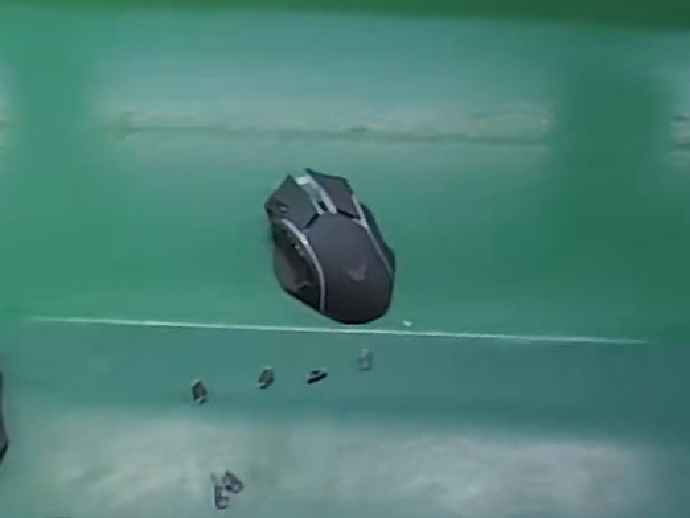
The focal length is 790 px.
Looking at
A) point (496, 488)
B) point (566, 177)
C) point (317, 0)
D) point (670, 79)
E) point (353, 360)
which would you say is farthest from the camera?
point (566, 177)

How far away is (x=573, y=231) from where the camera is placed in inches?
53.89

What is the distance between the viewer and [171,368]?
50.2cm

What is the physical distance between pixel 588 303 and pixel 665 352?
0.202 m

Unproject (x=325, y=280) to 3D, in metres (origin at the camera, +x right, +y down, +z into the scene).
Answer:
(-0.012, 0.014, 0.504)

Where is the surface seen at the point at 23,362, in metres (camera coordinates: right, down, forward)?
(-0.215, 0.069, 0.515)

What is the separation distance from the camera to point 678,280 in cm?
111.4

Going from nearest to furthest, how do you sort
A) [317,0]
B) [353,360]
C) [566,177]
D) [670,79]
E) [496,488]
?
1. [496,488]
2. [353,360]
3. [317,0]
4. [670,79]
5. [566,177]

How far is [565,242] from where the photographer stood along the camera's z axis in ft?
4.572

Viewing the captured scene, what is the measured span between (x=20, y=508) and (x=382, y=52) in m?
0.451

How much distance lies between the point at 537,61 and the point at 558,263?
77.2cm

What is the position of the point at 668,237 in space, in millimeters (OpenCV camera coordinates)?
(441, -29, 1110)

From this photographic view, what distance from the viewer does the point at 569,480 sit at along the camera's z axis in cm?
47.2

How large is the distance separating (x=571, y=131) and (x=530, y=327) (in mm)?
381

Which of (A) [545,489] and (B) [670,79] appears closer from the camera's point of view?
(A) [545,489]

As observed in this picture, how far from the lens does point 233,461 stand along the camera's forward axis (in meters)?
0.454

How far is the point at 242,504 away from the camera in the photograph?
43.8cm

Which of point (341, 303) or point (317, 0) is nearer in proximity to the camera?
point (341, 303)

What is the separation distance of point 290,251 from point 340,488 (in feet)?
0.523

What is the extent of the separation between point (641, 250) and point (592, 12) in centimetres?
55.3

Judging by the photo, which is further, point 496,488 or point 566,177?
point 566,177

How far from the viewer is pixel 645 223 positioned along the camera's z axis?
1.164m

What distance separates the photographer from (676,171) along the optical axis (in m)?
1.053
